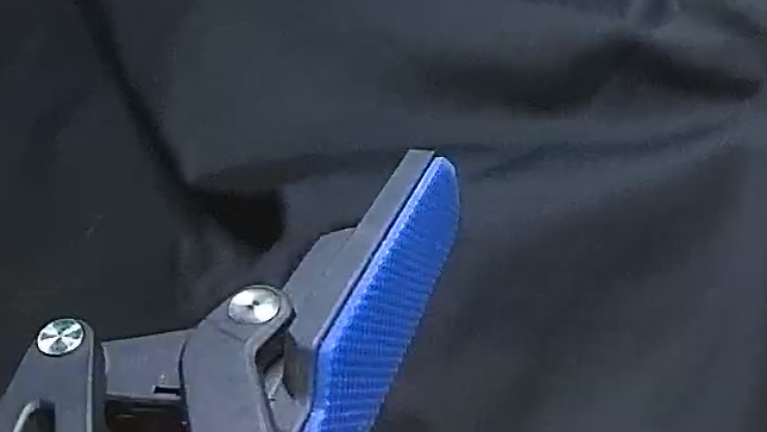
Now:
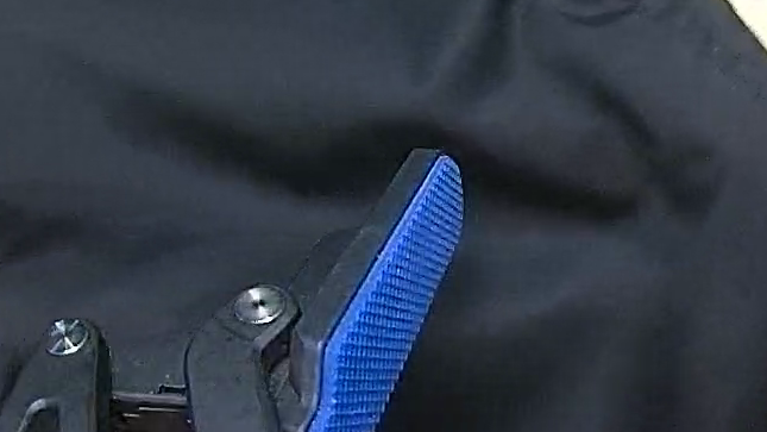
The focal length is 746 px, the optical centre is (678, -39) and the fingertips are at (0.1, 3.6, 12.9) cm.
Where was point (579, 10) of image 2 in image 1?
out of view
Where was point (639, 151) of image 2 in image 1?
[759, 43]
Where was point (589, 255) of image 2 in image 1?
[736, 111]
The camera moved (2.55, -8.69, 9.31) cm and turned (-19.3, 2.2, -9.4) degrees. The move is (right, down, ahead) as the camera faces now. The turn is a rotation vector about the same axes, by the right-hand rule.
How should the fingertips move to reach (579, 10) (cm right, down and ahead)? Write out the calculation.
In image 1: out of view, so can't triangulate
Estimated depth ≈ 15.7 cm
Right of the camera = (x − centre x) × depth / focal length = (579 − 678) × 15.7 / 746 = -2.1 cm
Down from the camera = (y − centre y) × depth / focal length = (10 − (-39)) × 15.7 / 746 = 1.0 cm
From the fingertips = (right, down, depth) − fingertips = (-2.1, 1.0, 15.7) − (0.1, 3.6, 12.9) = (-2.2, -2.6, 2.8) cm
Between the fingers? no
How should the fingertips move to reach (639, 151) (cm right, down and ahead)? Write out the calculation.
In image 1: (759, 43)
Lens distortion: small
With the camera's turn undone = (759, 43) rotated by (19.3, -2.2, 9.4) degrees = (737, -200)
Parallax in y = -200 − 151 = -351 px
Pixels from centre = -200 − (-39) = -161 px
Depth = (focal length × move down − pixels from centre × move ahead) / parallax = (746 × (-8.69) − (-161) × 9.31) / (-351) = (-6482.74 − (-1498.91)) / (-351) = -4983.83 / (-351) = 14.2 cm
Right of the camera = (x − centre x) × depth / focal length = (639 − 678) × 14.2 / 746 = -0.7 cm
Down from the camera = (y − centre y) × depth / focal length = (151 − (-39)) × 14.2 / 746 = 3.6 cm
From the fingertips = (right, down, depth) − fingertips = (-0.7, 3.6, 14.2) − (0.1, 3.6, 12.9) = (-0.8, 0.0, 1.3) cm
Between the fingers? maybe
